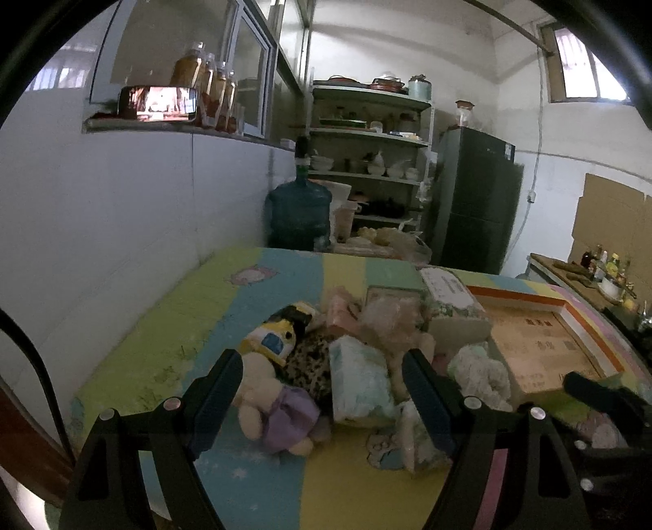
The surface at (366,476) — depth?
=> 140 mm
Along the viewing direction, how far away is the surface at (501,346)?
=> 264 mm
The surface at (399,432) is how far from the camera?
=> 153 mm
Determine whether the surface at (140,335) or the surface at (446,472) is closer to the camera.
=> the surface at (446,472)
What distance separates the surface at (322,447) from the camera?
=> 163 mm
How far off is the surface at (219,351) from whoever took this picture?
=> 248 mm
